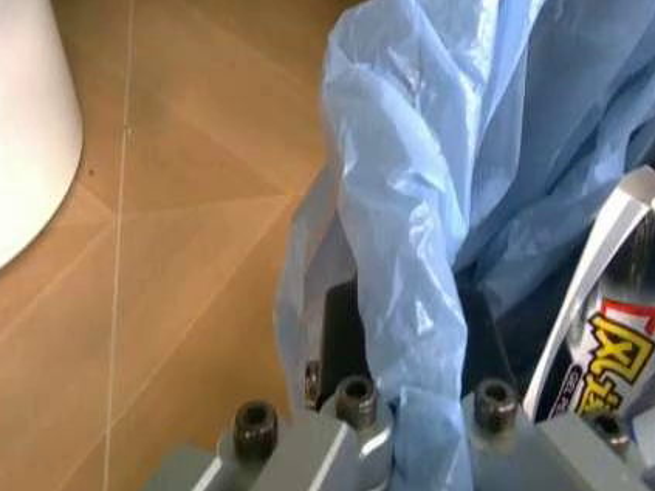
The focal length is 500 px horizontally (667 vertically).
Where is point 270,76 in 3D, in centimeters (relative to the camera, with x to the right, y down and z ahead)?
(-8.0, -18.1, 72.8)

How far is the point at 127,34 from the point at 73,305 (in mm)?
350

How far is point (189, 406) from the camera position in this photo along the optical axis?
1.615 feet

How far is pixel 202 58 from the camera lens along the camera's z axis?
73.7cm

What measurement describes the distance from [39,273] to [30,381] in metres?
0.098

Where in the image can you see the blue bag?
(406,254)

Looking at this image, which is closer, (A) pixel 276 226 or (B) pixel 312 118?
(A) pixel 276 226

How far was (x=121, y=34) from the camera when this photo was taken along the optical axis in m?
0.749

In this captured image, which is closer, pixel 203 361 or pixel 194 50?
pixel 203 361

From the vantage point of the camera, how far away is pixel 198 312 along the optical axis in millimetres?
541

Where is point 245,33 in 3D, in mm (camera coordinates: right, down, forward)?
(-122, -239, 770)

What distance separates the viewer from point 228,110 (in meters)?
0.690

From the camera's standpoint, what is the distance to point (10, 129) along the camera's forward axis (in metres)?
0.496

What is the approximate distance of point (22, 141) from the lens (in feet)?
1.684

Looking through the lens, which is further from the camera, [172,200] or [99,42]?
[99,42]

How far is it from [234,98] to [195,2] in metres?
0.179

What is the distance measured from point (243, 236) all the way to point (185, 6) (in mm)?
355

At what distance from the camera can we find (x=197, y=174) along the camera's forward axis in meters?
0.632
